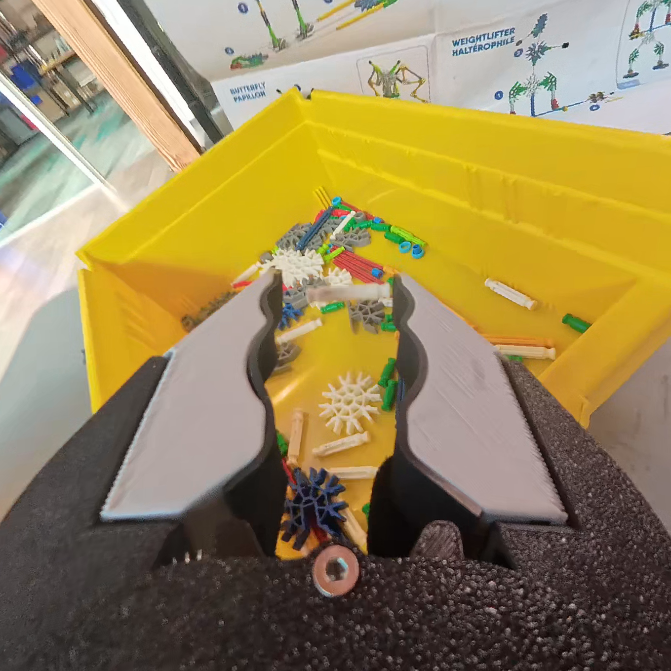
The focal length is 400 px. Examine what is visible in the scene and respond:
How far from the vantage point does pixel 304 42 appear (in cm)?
28.7

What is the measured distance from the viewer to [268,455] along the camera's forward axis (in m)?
0.07

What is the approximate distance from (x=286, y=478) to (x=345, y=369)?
0.07 meters

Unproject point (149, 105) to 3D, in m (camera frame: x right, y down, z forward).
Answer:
(-0.985, -1.225, 2.076)

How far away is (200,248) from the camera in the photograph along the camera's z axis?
333mm

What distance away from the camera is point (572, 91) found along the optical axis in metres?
0.30

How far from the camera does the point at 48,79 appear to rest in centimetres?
493.2

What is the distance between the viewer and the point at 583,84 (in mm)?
302

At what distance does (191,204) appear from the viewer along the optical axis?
315 millimetres

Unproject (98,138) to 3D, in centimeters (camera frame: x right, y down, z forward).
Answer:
(-272.2, -228.2, 454.3)

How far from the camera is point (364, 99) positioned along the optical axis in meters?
0.24

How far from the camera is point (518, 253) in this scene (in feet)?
0.69

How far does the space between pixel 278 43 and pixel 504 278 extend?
23.8cm

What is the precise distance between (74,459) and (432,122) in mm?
209

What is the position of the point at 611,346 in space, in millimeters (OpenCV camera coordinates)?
(102, 4, 144)
